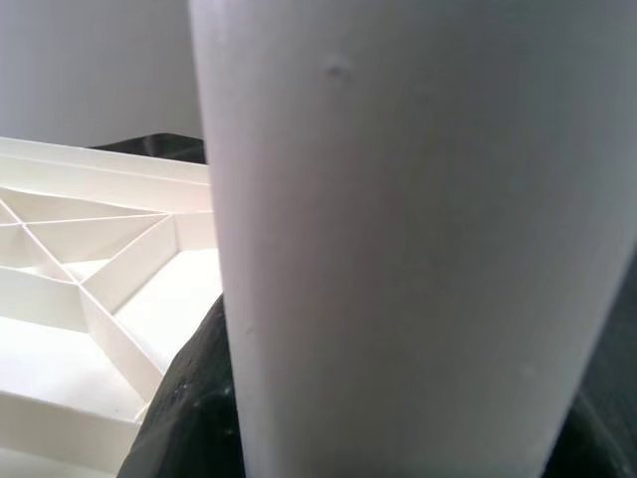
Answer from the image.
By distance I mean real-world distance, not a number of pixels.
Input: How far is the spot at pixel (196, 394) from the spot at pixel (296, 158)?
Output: 38 mm
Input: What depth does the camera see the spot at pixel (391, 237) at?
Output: 48 mm
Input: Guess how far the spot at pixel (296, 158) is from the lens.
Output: 48 mm
